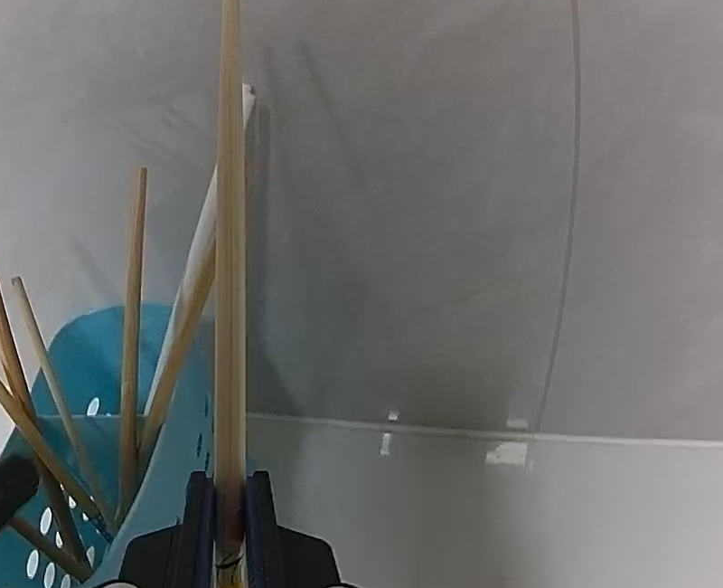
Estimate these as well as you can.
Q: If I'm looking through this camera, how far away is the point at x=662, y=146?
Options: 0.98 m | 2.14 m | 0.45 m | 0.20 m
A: 0.20 m
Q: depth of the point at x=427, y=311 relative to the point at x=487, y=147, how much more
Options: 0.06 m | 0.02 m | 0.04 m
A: 0.06 m
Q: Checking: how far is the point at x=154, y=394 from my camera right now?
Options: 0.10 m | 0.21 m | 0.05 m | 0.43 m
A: 0.21 m
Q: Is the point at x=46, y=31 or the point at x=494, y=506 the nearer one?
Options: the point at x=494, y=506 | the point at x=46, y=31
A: the point at x=46, y=31
